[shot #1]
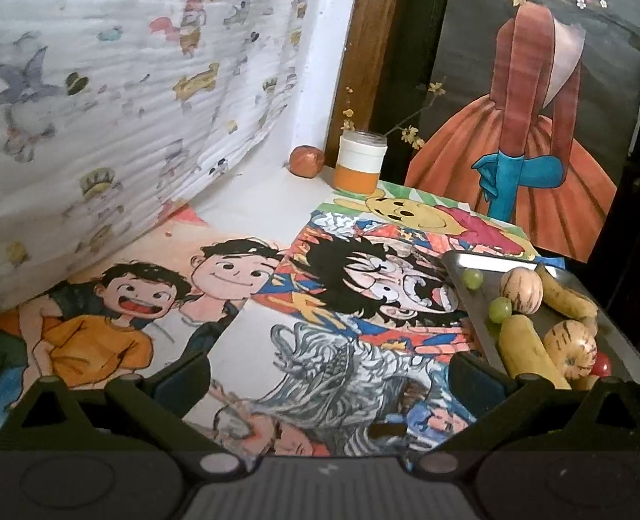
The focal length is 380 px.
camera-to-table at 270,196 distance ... 0.559 m
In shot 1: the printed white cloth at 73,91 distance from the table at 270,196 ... 0.388 m
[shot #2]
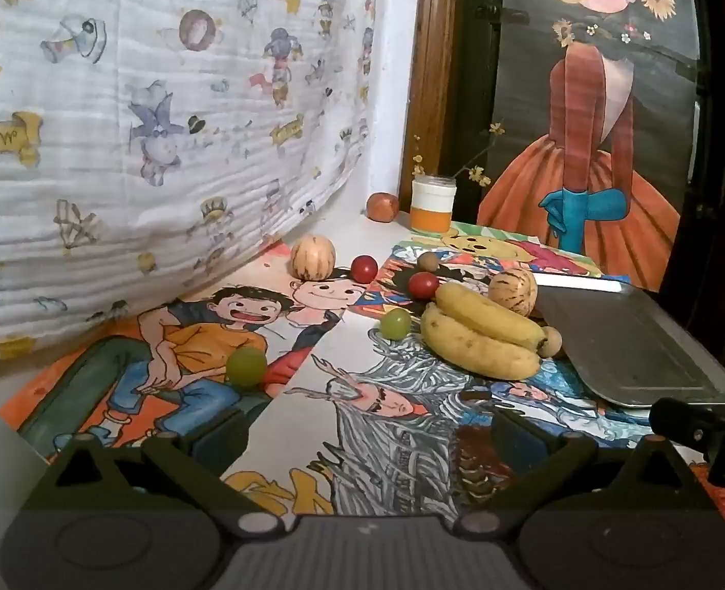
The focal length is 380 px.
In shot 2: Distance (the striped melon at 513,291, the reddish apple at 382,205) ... 0.437 m
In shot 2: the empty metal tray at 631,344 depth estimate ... 0.339 m
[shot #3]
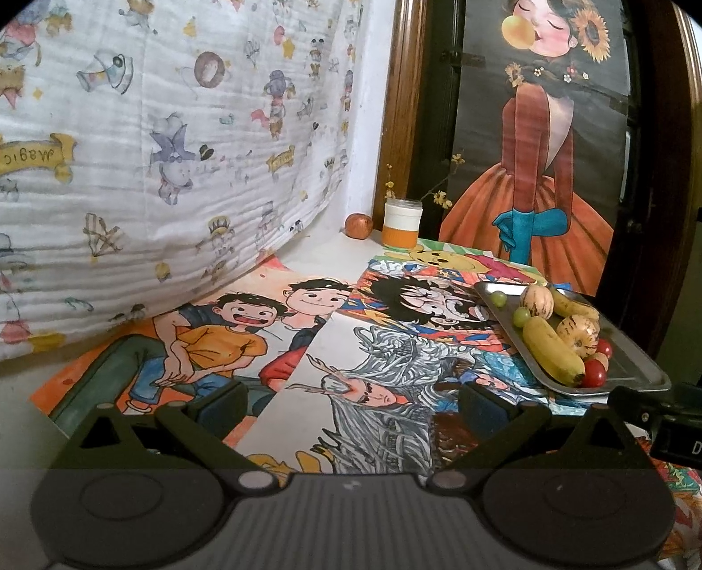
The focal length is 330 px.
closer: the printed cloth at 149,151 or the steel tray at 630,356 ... The printed cloth
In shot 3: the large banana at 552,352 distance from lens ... 0.278 m
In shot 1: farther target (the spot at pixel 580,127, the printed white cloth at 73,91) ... The spot at pixel 580,127
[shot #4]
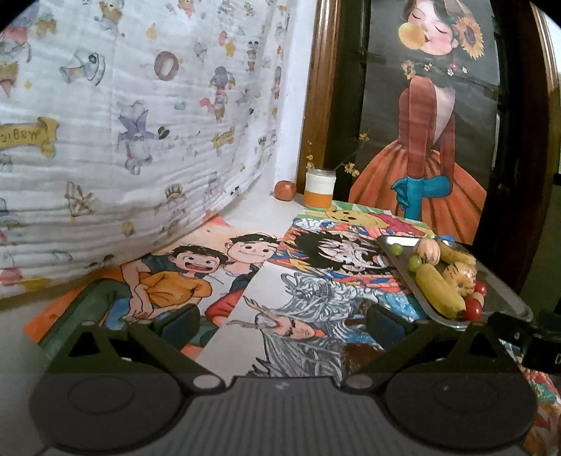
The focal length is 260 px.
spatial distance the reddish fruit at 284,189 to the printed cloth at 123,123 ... 0.576 m
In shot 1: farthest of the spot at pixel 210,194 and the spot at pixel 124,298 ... The spot at pixel 210,194
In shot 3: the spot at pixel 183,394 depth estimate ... 0.199 m
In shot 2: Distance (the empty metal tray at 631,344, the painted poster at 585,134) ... 0.739 m
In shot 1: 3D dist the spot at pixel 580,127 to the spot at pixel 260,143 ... 0.819 m
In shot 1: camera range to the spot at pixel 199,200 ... 0.456 m
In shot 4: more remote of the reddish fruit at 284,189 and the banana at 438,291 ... The reddish fruit
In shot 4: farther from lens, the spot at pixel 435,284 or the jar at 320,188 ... The jar at 320,188
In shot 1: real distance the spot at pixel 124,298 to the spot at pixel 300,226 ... 0.260 m
